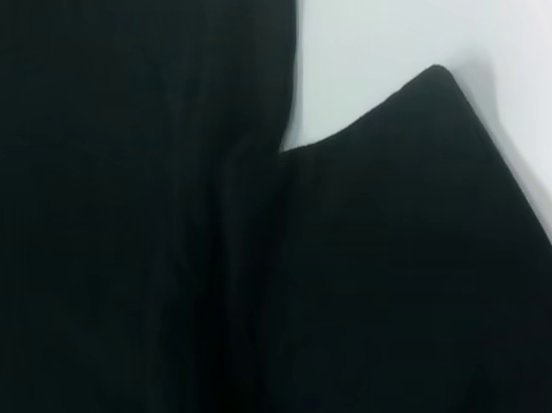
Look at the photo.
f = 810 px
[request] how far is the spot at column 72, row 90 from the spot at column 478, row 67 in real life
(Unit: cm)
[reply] About 16.7 centimetres apart.
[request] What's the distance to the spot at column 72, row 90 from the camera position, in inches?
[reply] Around 12.9 inches.
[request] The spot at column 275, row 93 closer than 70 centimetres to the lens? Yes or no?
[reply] yes
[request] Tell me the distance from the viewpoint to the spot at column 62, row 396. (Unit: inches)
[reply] Estimated at 11.4 inches.
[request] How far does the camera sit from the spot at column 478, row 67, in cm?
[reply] 23.9 centimetres.
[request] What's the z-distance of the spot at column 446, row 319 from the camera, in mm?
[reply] Looks like 226 millimetres.
